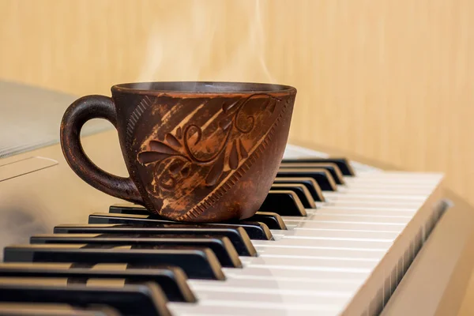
Sanity check: how long is the brown cup at x=187, y=145 really?
Options: 0.20m | 0.10m
=> 0.10m
real length of the black piano key at x=150, y=243?
Options: 0.15m | 0.09m
=> 0.09m
Please estimate how far the cup handle at x=81, y=158 lies from the black piano key at x=150, y=243.
Options: 0.13m | 0.07m | 0.23m
=> 0.07m
Give an estimate of the distance between the brown cup at x=187, y=145 and the white piano key at x=281, y=285.
Options: 0.09m | 0.18m | 0.38m
=> 0.09m
How do the white piano key at x=281, y=285 and the cup handle compare, which is closer to the camera?
Options: the white piano key | the cup handle
=> the white piano key
